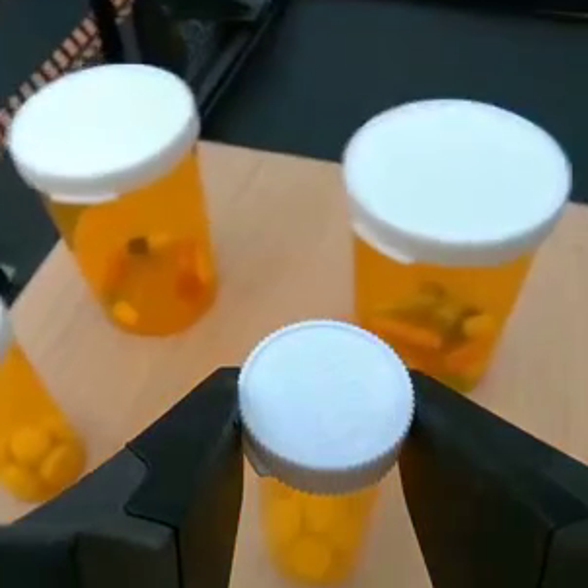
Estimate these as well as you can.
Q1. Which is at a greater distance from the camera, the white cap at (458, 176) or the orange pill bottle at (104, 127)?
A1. The orange pill bottle

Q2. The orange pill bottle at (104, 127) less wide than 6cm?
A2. Yes

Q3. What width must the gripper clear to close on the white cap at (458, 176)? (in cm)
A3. ~4.4cm

